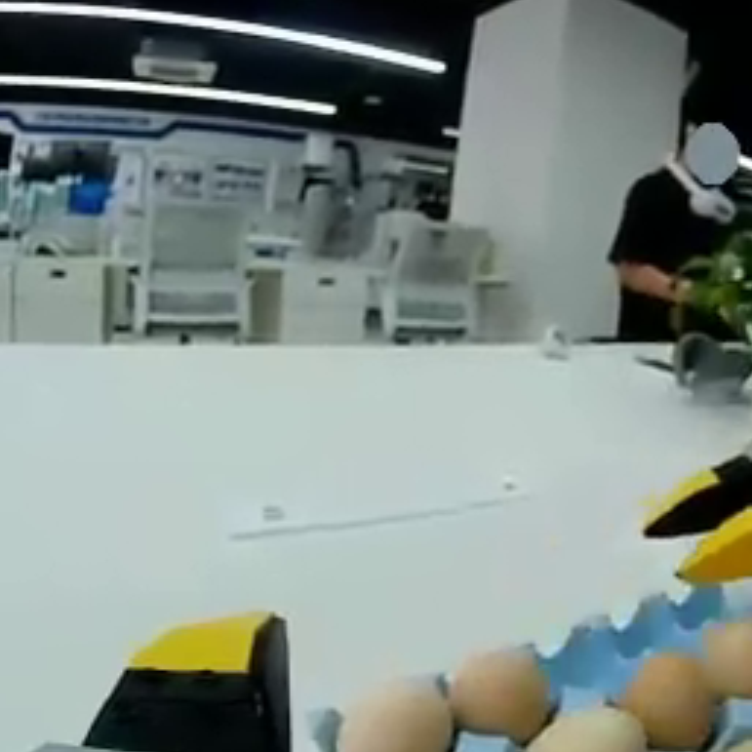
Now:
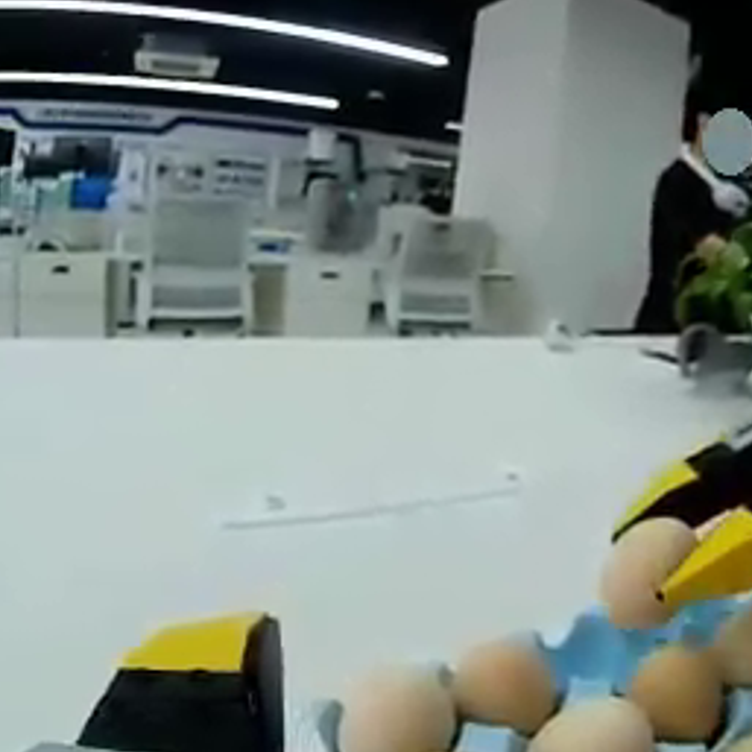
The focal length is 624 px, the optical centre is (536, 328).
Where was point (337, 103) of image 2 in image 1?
[335, 109]
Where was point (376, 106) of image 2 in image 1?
[373, 112]
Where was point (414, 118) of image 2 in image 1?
[411, 124]
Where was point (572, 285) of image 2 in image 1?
[568, 292]
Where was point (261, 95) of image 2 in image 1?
[259, 100]
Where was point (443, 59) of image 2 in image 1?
[440, 66]
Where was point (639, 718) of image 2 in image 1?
[632, 727]
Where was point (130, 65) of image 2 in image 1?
[128, 70]
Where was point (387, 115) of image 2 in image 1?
[384, 121]
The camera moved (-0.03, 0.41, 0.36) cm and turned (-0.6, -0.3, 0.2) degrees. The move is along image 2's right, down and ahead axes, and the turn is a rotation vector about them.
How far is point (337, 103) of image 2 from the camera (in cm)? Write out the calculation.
Same point in image 1: (335, 109)
Lens distortion: too large to triangulate
Depth by eye: about 609.4 cm
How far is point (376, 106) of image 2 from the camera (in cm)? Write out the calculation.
Same point in image 1: (373, 112)
Lens distortion: too large to triangulate
Depth by eye: about 602.5 cm
